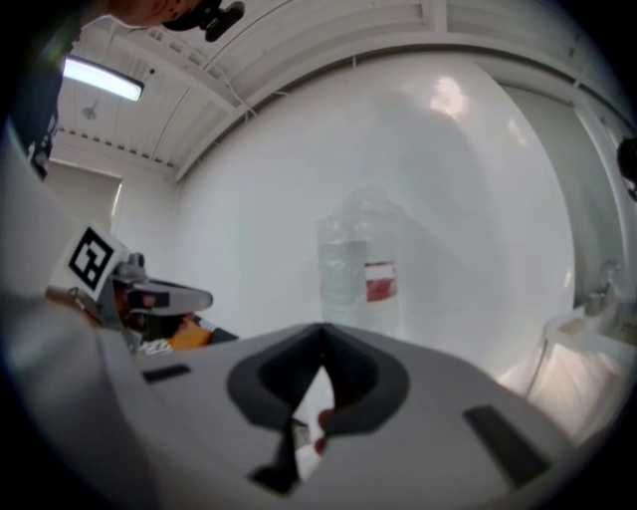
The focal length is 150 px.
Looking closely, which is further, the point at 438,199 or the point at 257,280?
the point at 257,280

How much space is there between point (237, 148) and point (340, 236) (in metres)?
1.547

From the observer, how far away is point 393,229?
422mm

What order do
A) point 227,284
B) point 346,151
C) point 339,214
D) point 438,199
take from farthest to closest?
point 227,284 → point 346,151 → point 438,199 → point 339,214

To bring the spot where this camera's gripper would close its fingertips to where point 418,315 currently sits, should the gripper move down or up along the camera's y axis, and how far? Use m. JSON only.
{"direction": "down", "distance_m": 0.198}

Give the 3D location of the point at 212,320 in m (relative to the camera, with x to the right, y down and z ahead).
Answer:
(-1.036, 0.645, 1.145)

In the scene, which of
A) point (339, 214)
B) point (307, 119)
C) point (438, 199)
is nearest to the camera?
point (339, 214)

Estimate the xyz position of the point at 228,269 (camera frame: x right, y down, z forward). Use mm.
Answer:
(-732, 139, 1043)

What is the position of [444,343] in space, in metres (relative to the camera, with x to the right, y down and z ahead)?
(0.482, 0.365, 0.442)

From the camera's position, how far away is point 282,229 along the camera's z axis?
2.713 ft

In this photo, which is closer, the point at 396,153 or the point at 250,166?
the point at 396,153

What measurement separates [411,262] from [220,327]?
148.8 cm

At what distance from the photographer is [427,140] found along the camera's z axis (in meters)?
0.521

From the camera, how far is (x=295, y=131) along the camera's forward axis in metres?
0.874

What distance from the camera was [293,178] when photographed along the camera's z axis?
2.723ft

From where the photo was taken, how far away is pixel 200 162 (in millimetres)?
1714

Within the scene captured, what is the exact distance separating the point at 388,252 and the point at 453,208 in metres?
0.387

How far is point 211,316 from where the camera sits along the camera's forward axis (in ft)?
3.790

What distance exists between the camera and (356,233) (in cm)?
40.1

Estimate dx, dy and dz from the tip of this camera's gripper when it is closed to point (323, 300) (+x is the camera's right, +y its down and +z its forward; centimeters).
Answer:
(1.0, 9.6, 33.6)

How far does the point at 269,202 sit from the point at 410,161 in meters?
0.814

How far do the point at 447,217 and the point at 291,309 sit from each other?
84.1cm

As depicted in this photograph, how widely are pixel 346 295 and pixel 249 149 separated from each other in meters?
1.427

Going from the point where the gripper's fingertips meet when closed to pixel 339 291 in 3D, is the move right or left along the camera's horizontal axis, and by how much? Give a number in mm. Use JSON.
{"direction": "right", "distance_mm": 53}

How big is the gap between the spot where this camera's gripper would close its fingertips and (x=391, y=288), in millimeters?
349

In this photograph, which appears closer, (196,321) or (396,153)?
(396,153)

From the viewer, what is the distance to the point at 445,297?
467 mm
